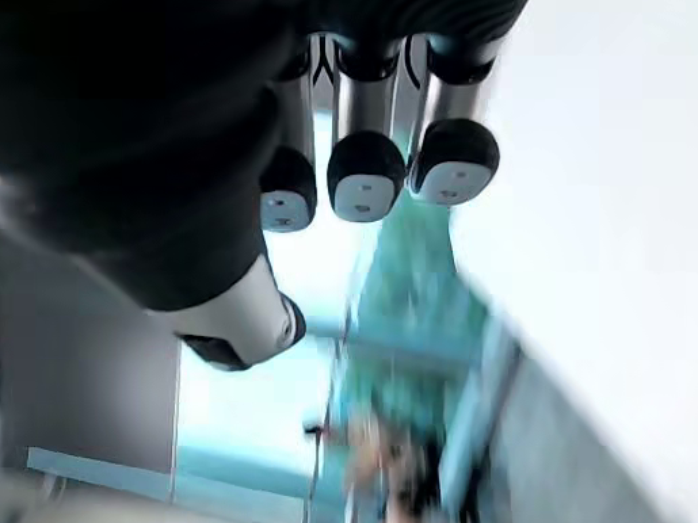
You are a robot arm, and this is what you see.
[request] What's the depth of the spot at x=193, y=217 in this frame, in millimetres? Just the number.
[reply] 68
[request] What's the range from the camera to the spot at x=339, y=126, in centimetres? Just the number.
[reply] 12.2
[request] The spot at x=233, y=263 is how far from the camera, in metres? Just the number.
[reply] 0.093
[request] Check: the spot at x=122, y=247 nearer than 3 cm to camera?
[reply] No.
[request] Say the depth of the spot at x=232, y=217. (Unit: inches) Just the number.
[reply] 3.0
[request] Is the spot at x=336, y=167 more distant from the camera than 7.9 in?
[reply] No.
